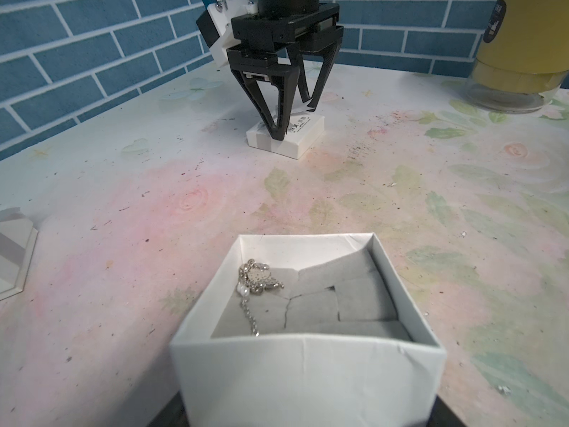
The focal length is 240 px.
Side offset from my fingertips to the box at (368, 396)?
From here, 16 millimetres right.

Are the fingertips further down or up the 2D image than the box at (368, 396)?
The fingertips are further up in the 2D image.

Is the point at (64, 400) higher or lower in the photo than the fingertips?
In the photo, the point at (64, 400) appears lower than the fingertips.

